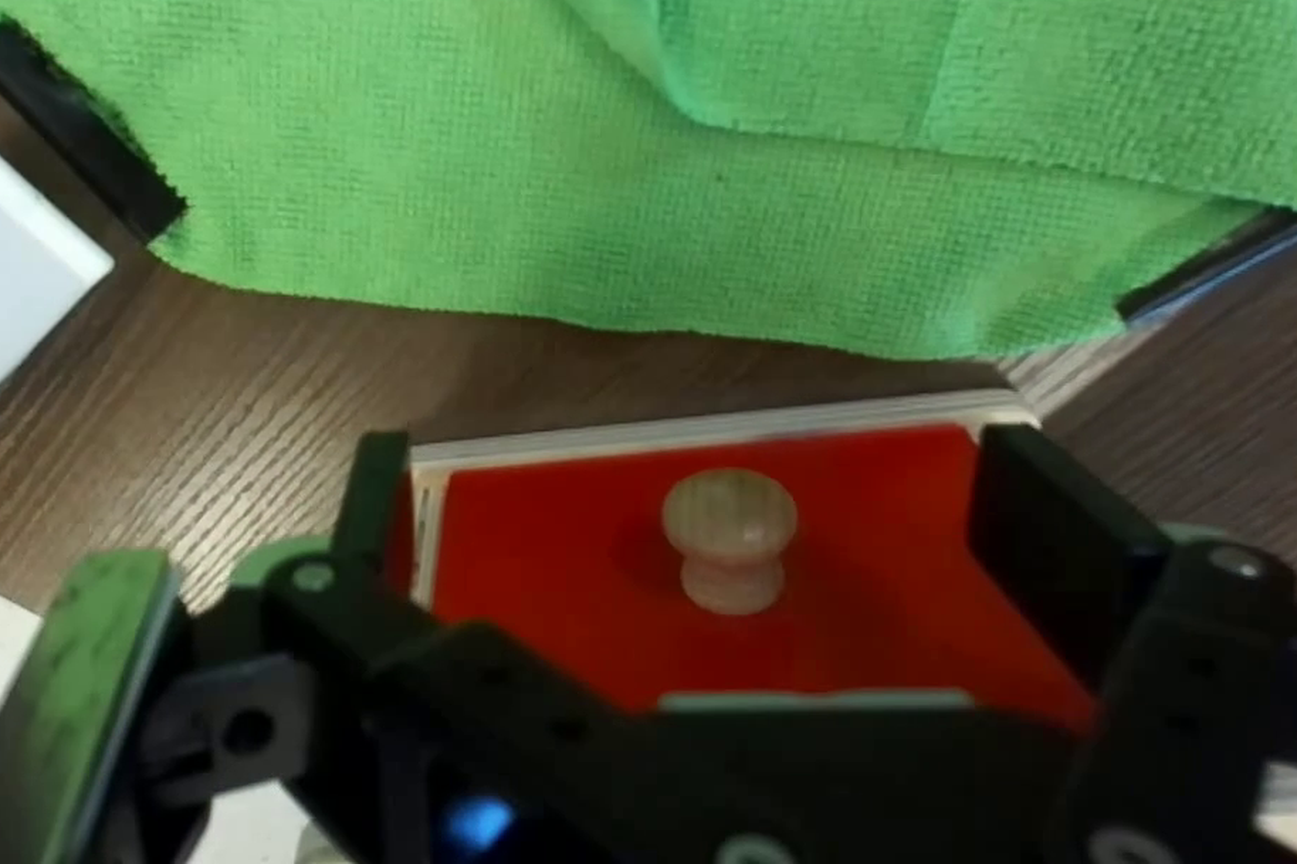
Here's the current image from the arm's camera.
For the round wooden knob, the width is 2.1 cm.
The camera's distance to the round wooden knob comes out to 18.4 cm.
